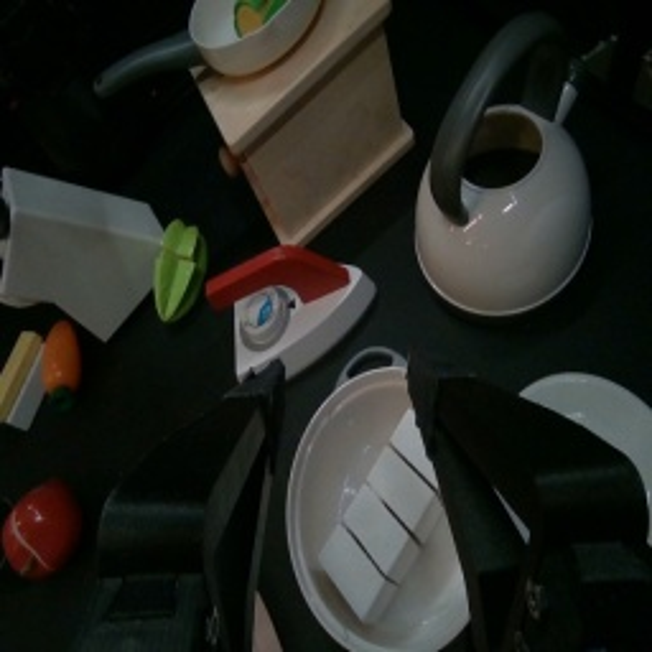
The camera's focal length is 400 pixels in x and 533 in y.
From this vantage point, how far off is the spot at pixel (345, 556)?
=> approximately 23.1 cm
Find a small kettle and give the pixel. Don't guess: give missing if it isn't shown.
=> (500, 215)
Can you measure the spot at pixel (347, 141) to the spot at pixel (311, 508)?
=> approximately 23.1 cm
